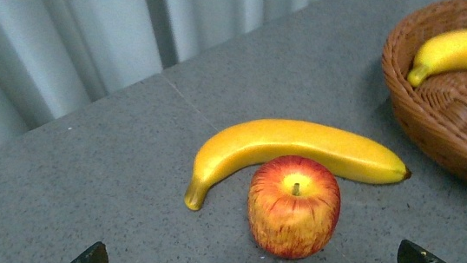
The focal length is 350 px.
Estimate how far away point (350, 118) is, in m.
0.371
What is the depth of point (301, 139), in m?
0.309
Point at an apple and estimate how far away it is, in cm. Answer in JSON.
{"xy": [294, 207], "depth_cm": 22.9}
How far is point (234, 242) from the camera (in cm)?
28.9
